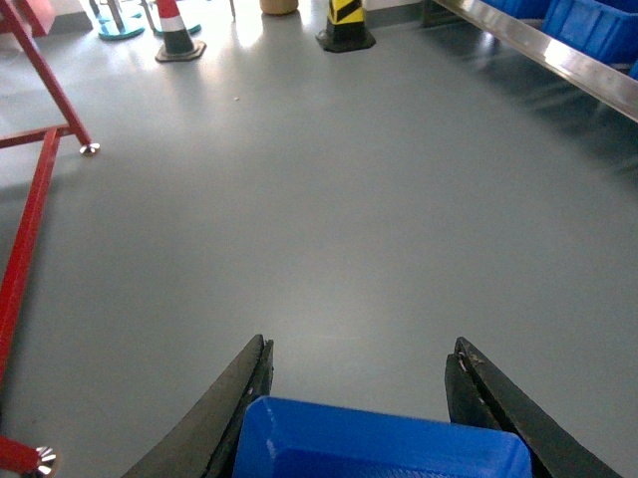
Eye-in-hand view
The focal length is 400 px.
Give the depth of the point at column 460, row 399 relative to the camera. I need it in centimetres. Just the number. 8.5
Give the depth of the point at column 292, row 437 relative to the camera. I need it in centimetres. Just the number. 6.5
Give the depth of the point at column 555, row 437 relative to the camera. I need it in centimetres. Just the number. 6.6
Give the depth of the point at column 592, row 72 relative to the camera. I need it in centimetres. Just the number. 144.5
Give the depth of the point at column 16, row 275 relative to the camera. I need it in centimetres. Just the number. 116.7
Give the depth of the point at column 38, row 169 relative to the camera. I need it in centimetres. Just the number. 149.0
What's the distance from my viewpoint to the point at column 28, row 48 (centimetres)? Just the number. 143.0
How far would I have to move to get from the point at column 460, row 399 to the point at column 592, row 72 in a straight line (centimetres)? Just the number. 178.3
